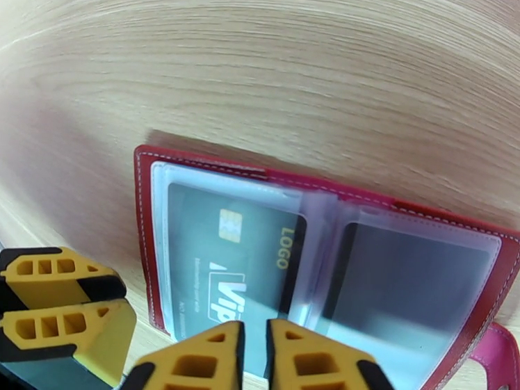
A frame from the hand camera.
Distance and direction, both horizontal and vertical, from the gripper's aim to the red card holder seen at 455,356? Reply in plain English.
Roughly 78mm right and 11mm down.
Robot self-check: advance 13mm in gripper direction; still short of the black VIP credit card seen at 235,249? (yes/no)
yes
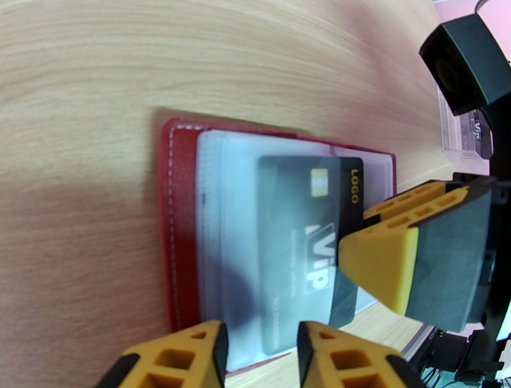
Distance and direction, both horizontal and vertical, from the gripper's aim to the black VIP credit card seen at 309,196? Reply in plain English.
Roughly 18mm right and 37mm up.
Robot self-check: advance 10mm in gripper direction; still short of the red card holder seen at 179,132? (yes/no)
yes
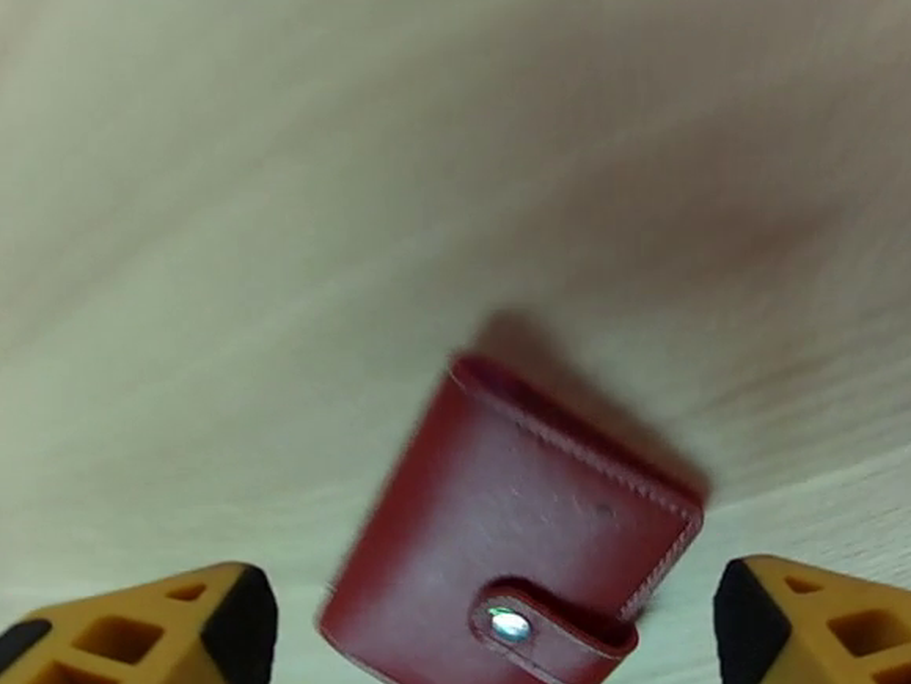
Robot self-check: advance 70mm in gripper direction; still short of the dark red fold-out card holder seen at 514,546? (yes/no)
no
